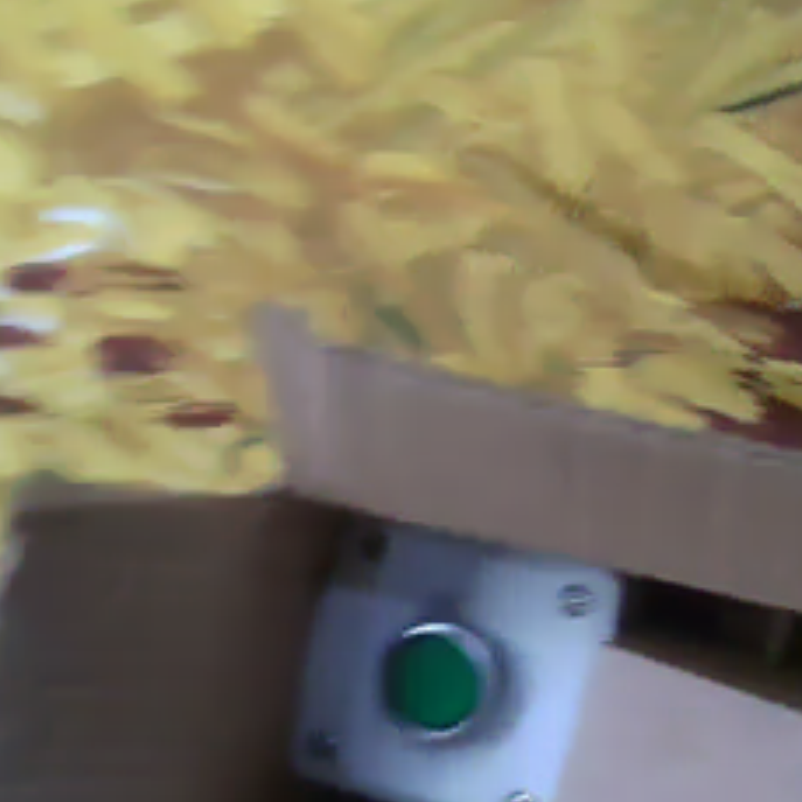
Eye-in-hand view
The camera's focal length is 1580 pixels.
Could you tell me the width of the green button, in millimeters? Roughly 23 mm.
